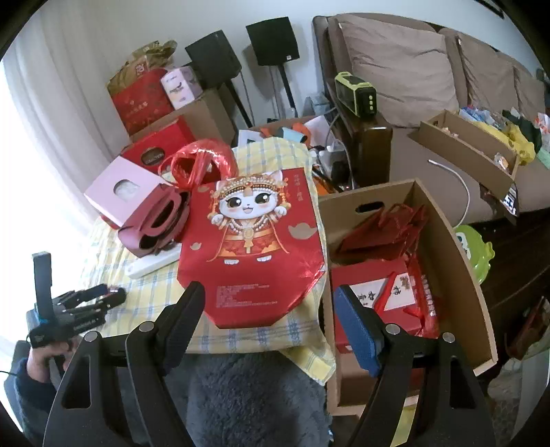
Please report the distance between the lens and pixel (144,164). In mm, please. Number only.

713

Locate the red cat gift bag with one point.

(253,248)

what is distance of pixel (326,96) to the camera
In mm, please. Number only.

839

